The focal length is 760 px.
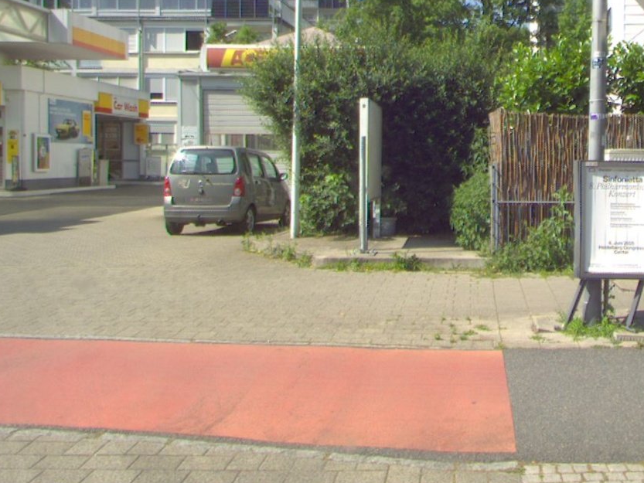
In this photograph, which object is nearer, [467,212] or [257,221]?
[467,212]

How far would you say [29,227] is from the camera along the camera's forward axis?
16.0m

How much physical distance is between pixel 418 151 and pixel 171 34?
3810 centimetres

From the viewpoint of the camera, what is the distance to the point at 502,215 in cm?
900

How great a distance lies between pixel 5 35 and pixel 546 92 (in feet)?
75.1

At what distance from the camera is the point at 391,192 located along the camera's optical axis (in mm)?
11789

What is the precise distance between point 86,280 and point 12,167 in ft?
71.8

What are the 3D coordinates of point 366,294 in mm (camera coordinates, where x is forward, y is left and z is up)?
(7886, -475, -520)

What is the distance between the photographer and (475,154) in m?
11.0

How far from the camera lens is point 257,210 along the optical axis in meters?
15.1

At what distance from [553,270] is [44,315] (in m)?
5.31

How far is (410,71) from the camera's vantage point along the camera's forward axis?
37.1 feet

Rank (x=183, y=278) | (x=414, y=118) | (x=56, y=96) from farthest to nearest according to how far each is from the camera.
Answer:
(x=56, y=96) > (x=414, y=118) > (x=183, y=278)

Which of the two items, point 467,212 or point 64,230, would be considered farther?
point 64,230

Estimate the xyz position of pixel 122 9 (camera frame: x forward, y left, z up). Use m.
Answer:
(49.70, 12.27, 14.03)

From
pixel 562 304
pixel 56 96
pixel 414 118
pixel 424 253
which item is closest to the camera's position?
pixel 562 304

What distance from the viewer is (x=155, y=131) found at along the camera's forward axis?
47.5 meters

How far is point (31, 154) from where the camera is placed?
96.9ft

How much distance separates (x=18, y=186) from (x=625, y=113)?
23.3 metres

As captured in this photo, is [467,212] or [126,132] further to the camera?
[126,132]

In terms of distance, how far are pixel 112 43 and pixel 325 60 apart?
67.9 ft

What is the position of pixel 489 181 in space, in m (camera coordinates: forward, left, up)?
(9.31, -2.09, 0.72)

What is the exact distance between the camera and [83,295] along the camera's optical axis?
27.1 feet
